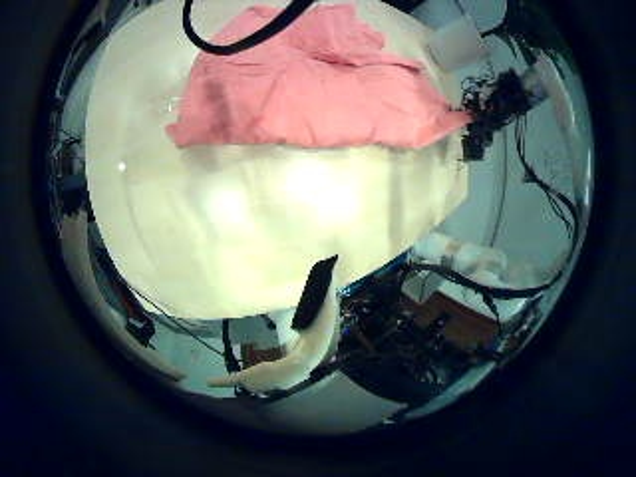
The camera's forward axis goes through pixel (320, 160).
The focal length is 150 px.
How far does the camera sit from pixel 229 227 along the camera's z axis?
0.197 meters

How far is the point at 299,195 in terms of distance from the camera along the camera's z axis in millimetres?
236

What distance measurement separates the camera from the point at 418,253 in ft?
1.279

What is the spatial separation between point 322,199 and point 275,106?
16.4cm

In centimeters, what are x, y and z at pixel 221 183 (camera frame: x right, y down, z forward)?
(-14.3, 3.3, 19.3)

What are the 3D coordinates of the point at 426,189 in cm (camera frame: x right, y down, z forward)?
(29.4, 7.9, 35.9)

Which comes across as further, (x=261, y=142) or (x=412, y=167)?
(x=412, y=167)

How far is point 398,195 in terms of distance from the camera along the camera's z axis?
0.316m

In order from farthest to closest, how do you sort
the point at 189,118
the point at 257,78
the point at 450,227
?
1. the point at 450,227
2. the point at 257,78
3. the point at 189,118

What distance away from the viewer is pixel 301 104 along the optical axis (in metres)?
0.193

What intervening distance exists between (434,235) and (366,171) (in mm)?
358

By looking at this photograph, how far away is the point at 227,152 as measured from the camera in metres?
0.195

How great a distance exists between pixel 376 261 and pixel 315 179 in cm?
26.1

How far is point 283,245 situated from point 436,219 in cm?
47.4

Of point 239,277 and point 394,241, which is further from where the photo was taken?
point 394,241

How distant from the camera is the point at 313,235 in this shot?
24.6cm

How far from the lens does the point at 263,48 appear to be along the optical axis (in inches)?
6.95

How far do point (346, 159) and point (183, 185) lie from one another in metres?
0.268

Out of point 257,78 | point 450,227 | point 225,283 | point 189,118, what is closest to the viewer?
point 189,118

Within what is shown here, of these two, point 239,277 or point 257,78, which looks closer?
point 257,78

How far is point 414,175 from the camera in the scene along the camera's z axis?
0.335m

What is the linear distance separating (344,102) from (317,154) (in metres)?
0.093

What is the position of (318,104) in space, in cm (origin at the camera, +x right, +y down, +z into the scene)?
(-0.2, -7.9, 20.3)
